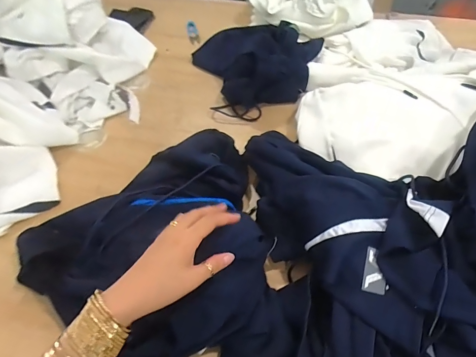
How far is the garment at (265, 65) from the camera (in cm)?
74.5
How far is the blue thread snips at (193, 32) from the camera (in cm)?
91.3
